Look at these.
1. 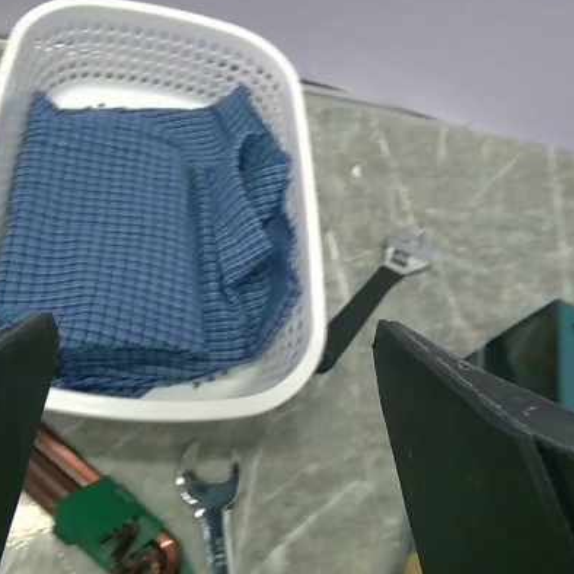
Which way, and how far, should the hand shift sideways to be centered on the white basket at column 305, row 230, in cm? 5.4 right
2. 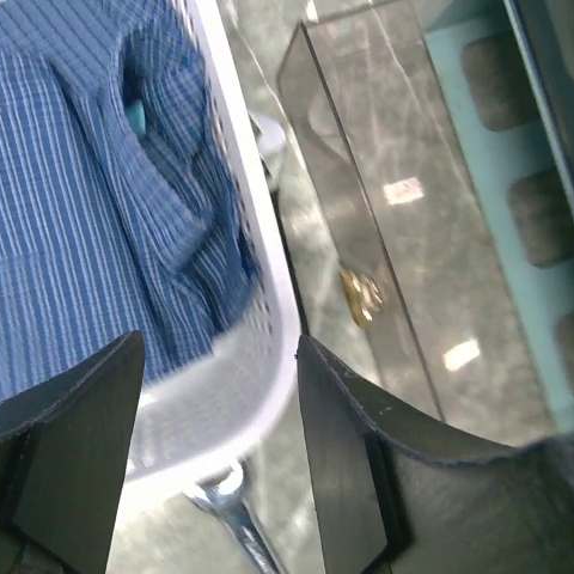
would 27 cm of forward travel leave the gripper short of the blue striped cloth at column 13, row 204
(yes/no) no
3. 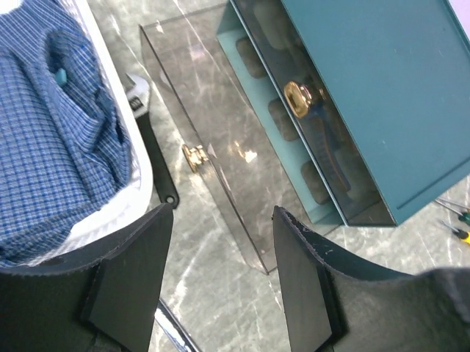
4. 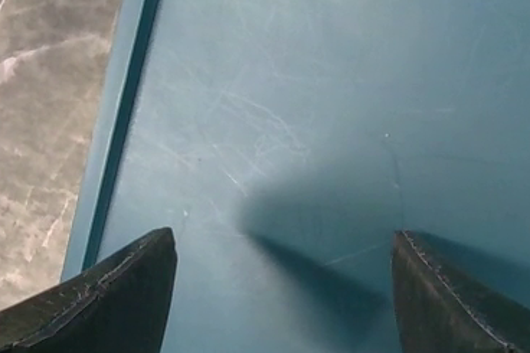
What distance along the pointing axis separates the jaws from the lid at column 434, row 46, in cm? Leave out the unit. 3.3
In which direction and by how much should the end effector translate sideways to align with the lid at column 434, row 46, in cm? 3.8 right
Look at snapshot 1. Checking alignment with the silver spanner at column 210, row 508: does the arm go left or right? left
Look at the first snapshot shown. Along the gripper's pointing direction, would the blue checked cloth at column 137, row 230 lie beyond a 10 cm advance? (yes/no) yes
